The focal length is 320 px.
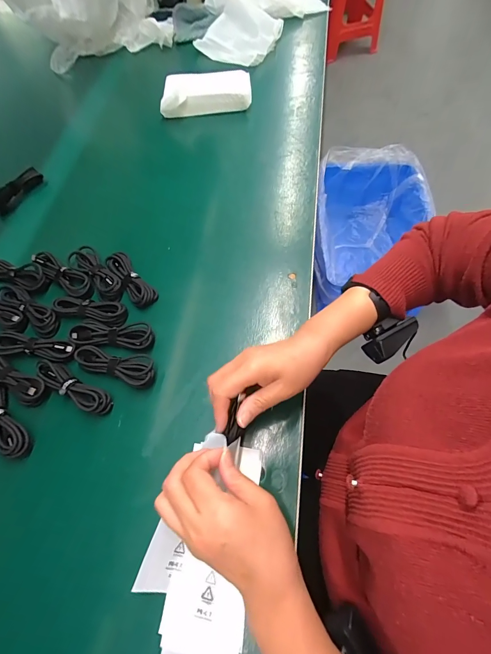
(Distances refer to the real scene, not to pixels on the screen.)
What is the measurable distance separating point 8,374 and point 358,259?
4.514 ft

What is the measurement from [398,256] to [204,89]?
53.8cm

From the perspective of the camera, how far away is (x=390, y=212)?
4.956ft

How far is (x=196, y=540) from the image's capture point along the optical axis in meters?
0.24

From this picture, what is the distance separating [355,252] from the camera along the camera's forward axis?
1459 mm

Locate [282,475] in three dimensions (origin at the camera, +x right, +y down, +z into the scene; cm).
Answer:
(4.0, 16.3, 35.0)

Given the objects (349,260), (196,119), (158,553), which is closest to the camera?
(158,553)

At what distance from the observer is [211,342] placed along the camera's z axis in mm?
435

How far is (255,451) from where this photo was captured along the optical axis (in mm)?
358

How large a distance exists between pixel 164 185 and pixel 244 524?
56.9cm

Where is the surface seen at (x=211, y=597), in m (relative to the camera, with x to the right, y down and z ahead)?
(-0.032, 0.258, 0.304)

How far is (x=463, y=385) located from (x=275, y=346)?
0.16 metres

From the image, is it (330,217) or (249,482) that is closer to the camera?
(249,482)

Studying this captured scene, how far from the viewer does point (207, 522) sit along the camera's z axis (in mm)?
242

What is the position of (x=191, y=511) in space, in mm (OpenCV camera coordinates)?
(-43, 144, 250)

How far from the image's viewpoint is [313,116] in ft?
2.14

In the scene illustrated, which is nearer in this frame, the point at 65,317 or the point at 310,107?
the point at 65,317

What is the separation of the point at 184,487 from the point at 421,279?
31.7 centimetres

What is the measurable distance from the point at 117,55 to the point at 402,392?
38.87 inches

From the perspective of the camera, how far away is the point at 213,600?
0.30 metres

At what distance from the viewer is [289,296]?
457 millimetres

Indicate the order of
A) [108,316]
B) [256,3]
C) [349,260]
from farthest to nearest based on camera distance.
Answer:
[349,260], [256,3], [108,316]

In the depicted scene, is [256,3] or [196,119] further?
[256,3]
